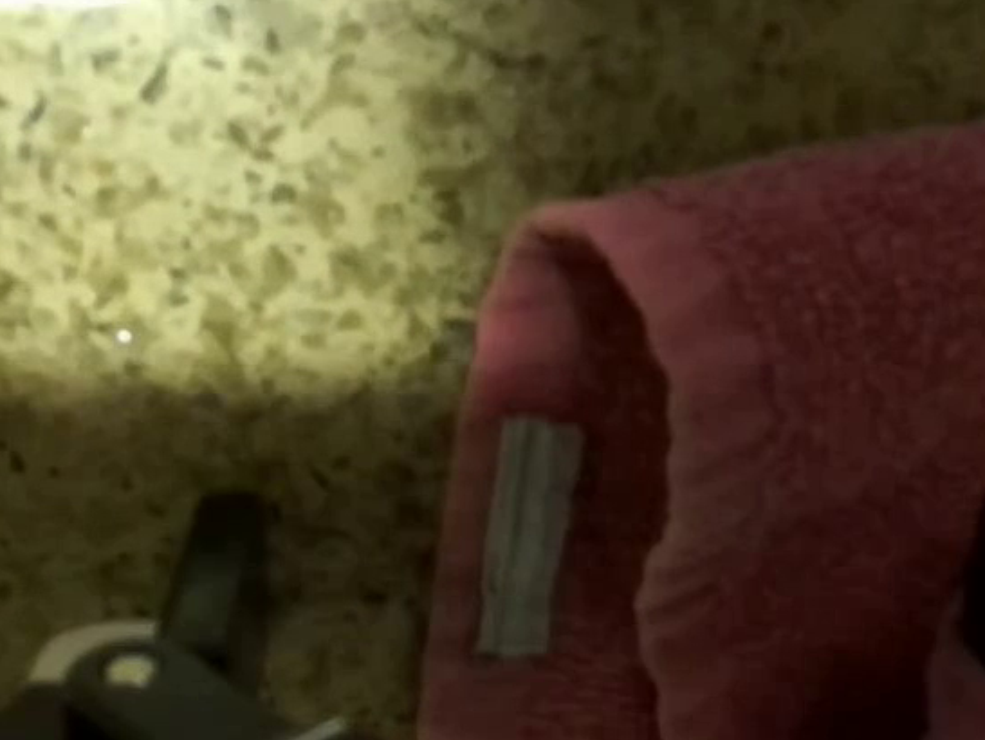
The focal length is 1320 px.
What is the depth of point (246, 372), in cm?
15.1
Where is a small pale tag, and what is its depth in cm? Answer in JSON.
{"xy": [529, 535], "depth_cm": 15.4}
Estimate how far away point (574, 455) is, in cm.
15.1
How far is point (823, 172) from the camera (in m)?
0.138
